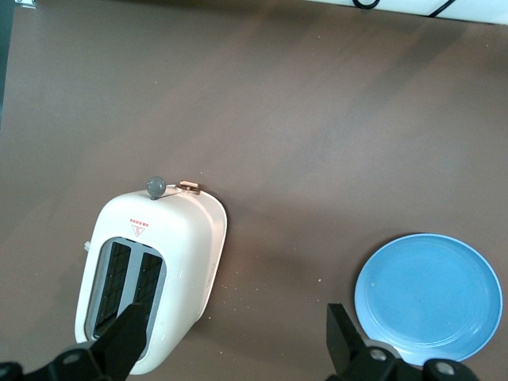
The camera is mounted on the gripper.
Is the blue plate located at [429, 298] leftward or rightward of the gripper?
right
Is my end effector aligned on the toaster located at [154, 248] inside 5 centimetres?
no
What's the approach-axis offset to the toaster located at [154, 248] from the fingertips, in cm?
19.2 centimetres
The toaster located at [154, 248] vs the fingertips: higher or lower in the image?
higher
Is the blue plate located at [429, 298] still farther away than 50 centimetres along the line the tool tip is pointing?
no
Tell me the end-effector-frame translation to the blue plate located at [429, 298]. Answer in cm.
right 27.2 centimetres, down 12.1 centimetres and forward 28.9 centimetres
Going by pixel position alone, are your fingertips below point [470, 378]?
no
